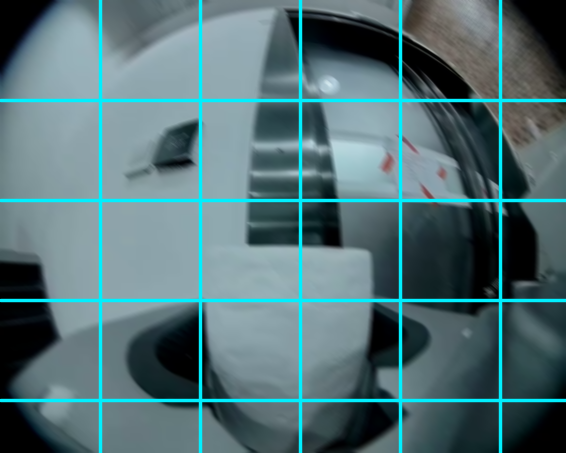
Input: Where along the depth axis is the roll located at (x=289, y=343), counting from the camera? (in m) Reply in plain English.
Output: The camera sees the roll located at (x=289, y=343) at a depth of 0.062 meters.
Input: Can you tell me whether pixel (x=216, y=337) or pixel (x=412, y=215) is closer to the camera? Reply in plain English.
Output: Checking pixel (x=216, y=337) against pixel (x=412, y=215), the one with less depth is pixel (x=216, y=337).
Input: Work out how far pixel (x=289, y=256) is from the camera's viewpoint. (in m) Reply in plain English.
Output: Judging by eye, pixel (x=289, y=256) is 0.075 meters from the camera.
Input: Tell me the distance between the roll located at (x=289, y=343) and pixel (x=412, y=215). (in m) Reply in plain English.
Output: Between the roll located at (x=289, y=343) and pixel (x=412, y=215), the distance is 0.513 meters.
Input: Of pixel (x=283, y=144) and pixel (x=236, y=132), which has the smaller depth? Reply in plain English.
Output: Of pixel (x=283, y=144) and pixel (x=236, y=132), the one in front from the camera's view is pixel (x=283, y=144).
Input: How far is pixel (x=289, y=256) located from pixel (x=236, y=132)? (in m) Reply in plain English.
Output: A string stretched from pixel (x=289, y=256) to pixel (x=236, y=132) would measure 0.230 meters.
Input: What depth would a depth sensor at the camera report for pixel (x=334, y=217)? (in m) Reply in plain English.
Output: From where the picture was taken, pixel (x=334, y=217) is about 0.134 meters away.
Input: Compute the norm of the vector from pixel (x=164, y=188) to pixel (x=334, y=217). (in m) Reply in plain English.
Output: Pixel (x=334, y=217) lies at a distance from pixel (x=164, y=188) of about 0.264 meters.
